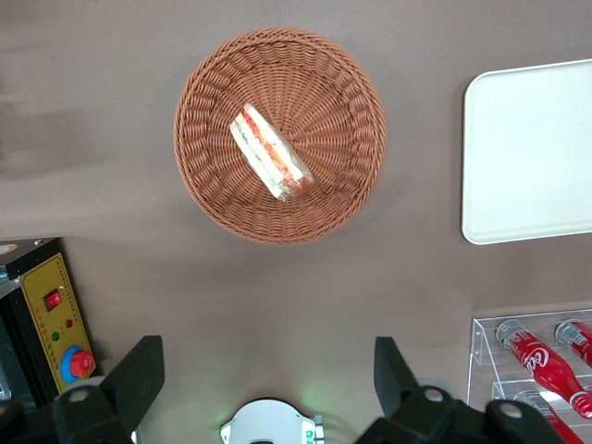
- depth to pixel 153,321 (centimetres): 64.9
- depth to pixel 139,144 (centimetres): 54.9
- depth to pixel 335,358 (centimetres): 67.4
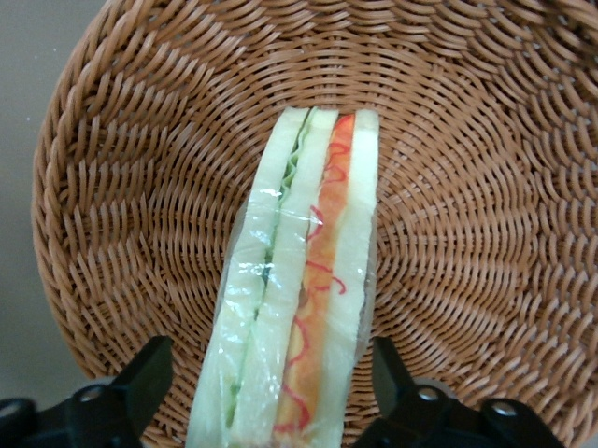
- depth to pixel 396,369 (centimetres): 12.1
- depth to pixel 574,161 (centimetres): 17.0
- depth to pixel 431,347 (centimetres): 21.7
